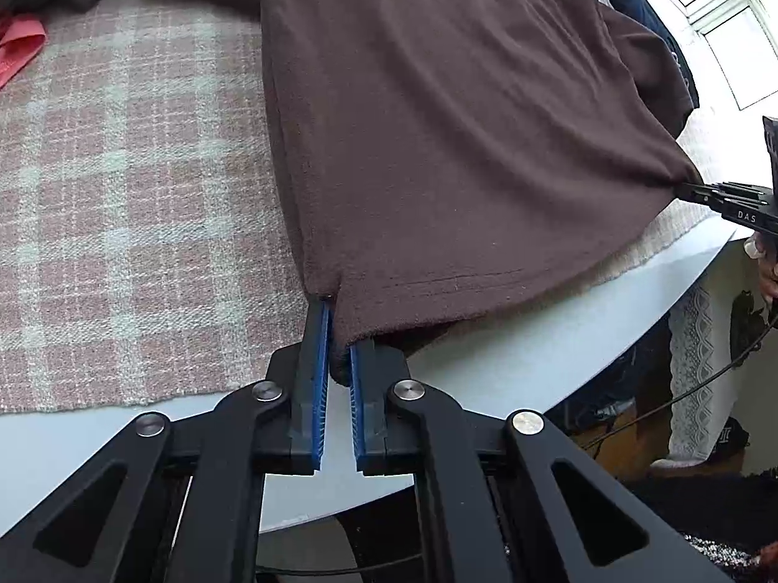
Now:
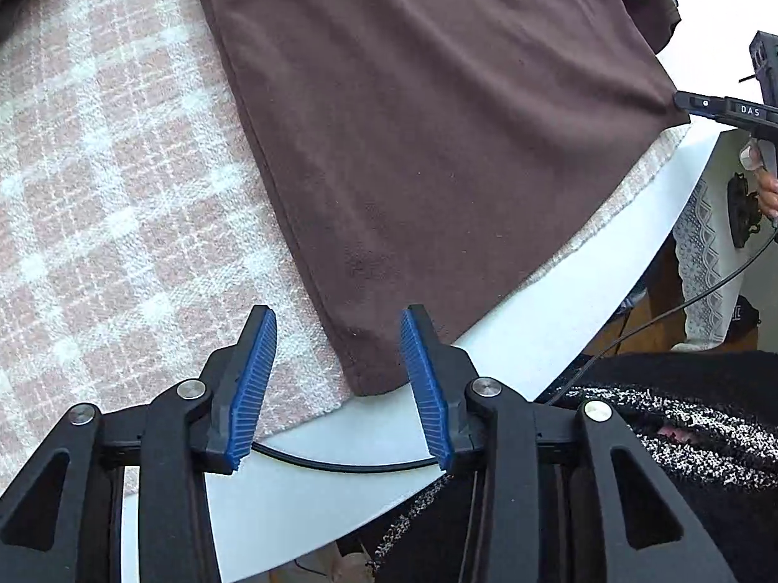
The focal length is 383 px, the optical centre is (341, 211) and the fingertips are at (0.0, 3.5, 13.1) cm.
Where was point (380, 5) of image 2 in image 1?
[384, 40]
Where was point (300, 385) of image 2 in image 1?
[223, 353]
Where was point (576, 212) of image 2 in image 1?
[551, 265]
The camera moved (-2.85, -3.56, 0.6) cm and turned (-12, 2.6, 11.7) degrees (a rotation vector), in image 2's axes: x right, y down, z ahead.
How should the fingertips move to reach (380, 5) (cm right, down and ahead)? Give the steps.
Same point in image 1: (384, 40)
Lens distortion: too large to triangulate
Depth by eye ~ 17.1 cm
Right of the camera ~ 2.0 cm
Down from the camera ~ -10.3 cm
Offset = (right, down, depth) - fingertips = (2.0, -10.3, 17.1) - (0.0, 3.5, 13.1) = (2.0, -13.8, 4.0) cm
Is that point where the fingertips would close? no
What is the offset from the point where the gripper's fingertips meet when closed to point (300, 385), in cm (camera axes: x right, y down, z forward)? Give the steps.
Same point in image 1: (223, 353)
Lens distortion: noticeable, but triangulation still works here
Corrected for the turn = (223, 353) rotated by (12, -2.6, -11.7) degrees = (233, 290)
Shift in y = 290 - 385 = -95 px
Pixels from centre = 290 - 211 = 79 px
Depth = (focal length * move down - pixels from centre * move ahead) / shift = (383 * (-3.56) - 79 * 0.6) / (-95) = (-1363.48 - 47.4) / (-95) = -1410.88 / (-95) = 14.9 cm
Right of the camera ~ -1.7 cm
Down from the camera ~ 7.2 cm
Offset = (right, down, depth) - fingertips = (-1.7, 7.2, 14.9) - (0.0, 3.5, 13.1) = (-1.7, 3.7, 1.8) cm
Is that point where the fingertips would close? no
